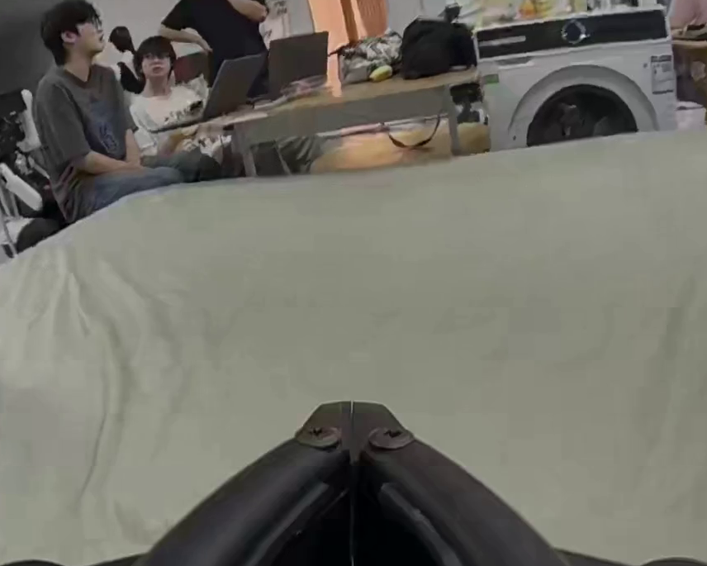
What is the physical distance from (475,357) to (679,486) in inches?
8.32

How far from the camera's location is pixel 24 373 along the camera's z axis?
52.3 cm

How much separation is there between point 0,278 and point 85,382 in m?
0.64

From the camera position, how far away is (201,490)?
33.8 cm

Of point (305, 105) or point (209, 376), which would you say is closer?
point (209, 376)

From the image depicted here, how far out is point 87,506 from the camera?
0.33 m

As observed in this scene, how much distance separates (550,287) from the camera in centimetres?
48.2

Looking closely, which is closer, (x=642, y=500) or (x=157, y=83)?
(x=642, y=500)

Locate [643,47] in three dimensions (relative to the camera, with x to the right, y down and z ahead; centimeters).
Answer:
(81.7, -61.7, 102.4)

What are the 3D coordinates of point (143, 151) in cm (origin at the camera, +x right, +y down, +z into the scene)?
(-95.6, -56.8, 192.7)

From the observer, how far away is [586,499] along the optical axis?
0.26m

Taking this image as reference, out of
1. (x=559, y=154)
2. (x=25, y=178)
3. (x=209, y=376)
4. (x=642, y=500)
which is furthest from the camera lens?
(x=25, y=178)

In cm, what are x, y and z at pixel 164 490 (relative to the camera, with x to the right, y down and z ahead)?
(-14.9, 17.2, 34.1)

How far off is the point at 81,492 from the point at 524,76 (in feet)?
4.44

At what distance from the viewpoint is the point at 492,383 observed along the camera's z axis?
38.1cm

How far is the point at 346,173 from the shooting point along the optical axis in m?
1.13

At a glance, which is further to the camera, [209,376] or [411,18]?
[411,18]

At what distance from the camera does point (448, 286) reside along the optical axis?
0.53 metres

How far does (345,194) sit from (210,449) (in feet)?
2.18

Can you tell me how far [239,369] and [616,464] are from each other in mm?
355

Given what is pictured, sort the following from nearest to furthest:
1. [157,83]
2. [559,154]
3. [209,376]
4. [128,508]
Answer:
[128,508] < [209,376] < [559,154] < [157,83]

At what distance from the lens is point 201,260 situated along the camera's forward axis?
762 mm

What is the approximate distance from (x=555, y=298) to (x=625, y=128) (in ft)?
3.42
